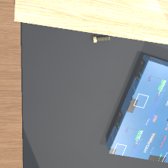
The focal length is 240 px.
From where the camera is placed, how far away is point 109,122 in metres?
0.454

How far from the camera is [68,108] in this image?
43.8cm

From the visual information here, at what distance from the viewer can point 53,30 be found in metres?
0.380

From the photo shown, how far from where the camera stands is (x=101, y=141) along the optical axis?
1.545 feet

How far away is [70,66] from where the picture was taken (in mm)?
405

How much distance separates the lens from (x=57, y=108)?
1.435ft

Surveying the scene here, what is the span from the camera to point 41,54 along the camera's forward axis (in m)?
0.396

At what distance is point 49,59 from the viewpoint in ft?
1.309
